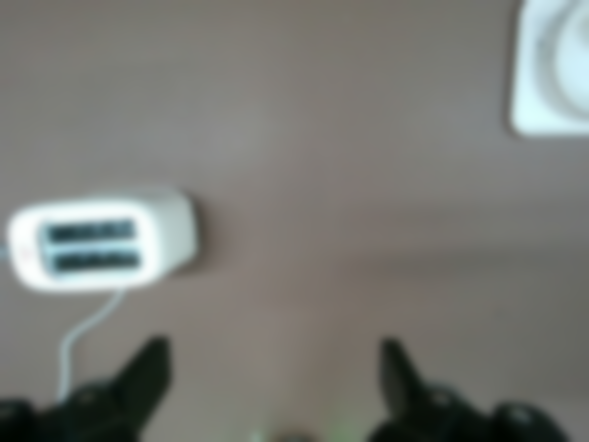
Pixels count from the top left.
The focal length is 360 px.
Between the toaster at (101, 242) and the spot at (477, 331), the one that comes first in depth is the toaster at (101, 242).
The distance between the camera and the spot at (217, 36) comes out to 23.1 inches.
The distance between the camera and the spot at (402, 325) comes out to 25.8 inches.
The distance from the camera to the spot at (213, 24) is 23.0 inches.
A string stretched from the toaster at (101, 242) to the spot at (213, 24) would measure 15.4 inches.
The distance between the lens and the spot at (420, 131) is 23.5 inches.
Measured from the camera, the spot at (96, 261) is 21.6 inches away.
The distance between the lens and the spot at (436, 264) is 24.9 inches.
